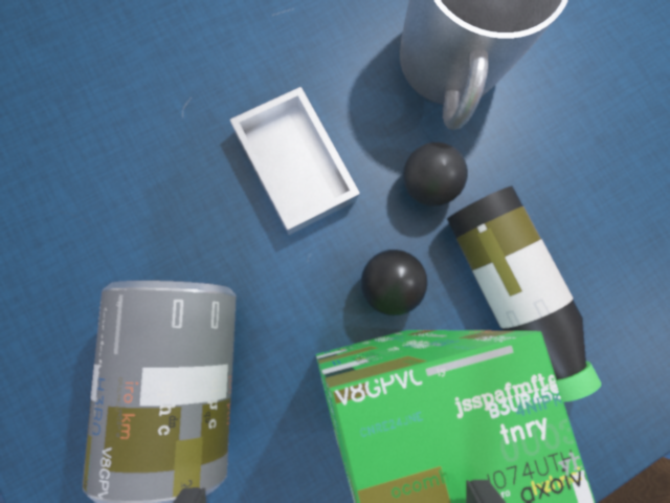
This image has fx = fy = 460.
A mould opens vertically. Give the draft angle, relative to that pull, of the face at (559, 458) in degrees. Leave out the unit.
90
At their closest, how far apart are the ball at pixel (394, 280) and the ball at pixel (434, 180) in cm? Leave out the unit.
3.6
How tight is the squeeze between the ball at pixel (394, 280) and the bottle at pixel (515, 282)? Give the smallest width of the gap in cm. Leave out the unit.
3.0
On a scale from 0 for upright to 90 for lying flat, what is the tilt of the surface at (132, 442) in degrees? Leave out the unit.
86
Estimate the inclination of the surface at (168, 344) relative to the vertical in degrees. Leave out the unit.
73
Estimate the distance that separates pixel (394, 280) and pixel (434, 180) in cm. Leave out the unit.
7.0
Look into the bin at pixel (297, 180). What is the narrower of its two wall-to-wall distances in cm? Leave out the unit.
4.5
